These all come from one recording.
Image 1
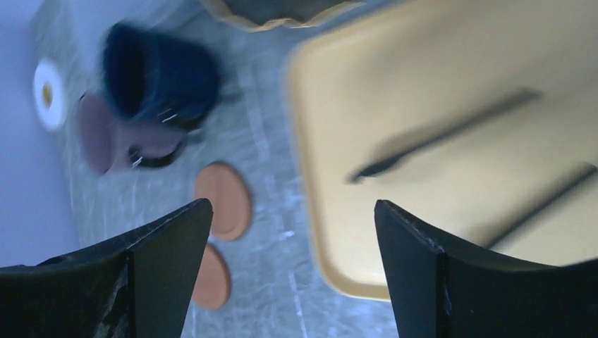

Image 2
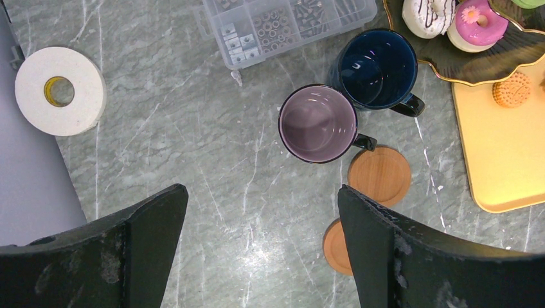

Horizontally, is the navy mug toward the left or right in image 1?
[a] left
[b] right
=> [a] left
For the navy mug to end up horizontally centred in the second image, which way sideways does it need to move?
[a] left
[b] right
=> [a] left
